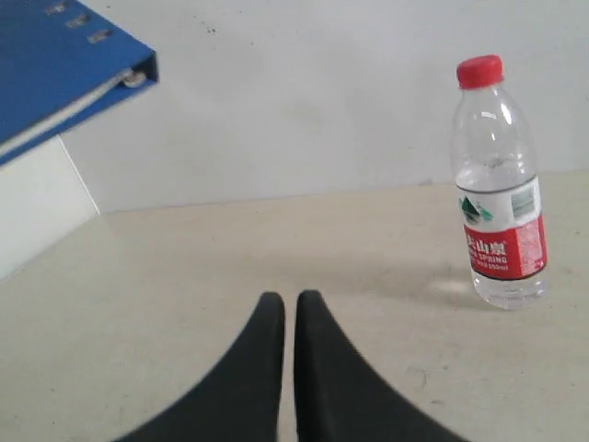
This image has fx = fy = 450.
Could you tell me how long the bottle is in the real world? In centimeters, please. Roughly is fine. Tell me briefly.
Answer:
Probably 22 centimeters.
